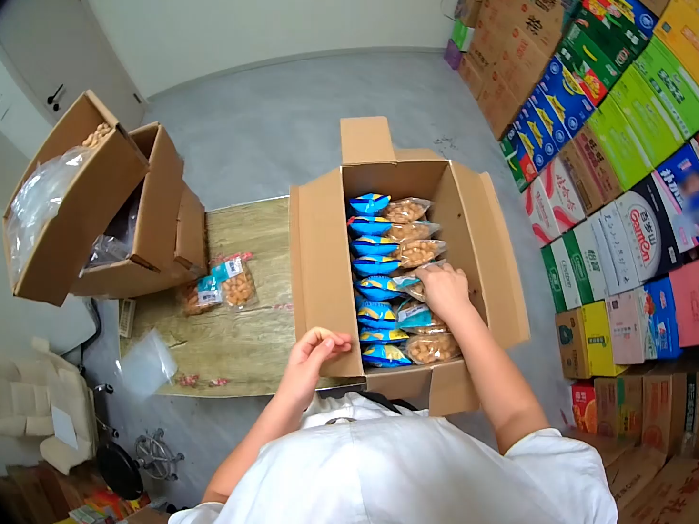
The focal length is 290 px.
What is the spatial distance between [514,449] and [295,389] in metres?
0.28

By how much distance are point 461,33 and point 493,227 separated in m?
2.13

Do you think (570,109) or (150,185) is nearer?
(150,185)

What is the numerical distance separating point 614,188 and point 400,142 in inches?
53.31

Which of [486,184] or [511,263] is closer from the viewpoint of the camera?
[511,263]

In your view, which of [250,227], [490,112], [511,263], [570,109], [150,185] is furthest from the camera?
[490,112]

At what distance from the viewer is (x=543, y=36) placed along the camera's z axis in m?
0.99

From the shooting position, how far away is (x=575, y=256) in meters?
1.21

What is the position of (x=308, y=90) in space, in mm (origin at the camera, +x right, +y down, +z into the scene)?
(-306, -1182, 1766)

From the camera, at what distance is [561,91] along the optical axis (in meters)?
1.04

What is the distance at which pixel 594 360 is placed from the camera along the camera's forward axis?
1042 mm

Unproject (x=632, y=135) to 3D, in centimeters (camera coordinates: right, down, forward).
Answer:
(115.2, -52.2, 68.2)

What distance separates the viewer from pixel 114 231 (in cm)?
47.4

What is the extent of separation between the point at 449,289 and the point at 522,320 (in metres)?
0.20

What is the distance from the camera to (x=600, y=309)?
103.1cm

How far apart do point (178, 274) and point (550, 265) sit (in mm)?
1772

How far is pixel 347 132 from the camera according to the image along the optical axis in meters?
0.59

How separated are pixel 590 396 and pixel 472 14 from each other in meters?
2.67

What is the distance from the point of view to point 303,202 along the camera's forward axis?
23.84 inches

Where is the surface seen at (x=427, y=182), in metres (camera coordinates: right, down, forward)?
(0.192, -0.198, 0.696)

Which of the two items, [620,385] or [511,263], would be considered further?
[620,385]

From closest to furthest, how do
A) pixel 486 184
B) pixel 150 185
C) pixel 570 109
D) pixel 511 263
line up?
pixel 150 185 < pixel 511 263 < pixel 486 184 < pixel 570 109

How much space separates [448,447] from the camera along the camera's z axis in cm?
24.6
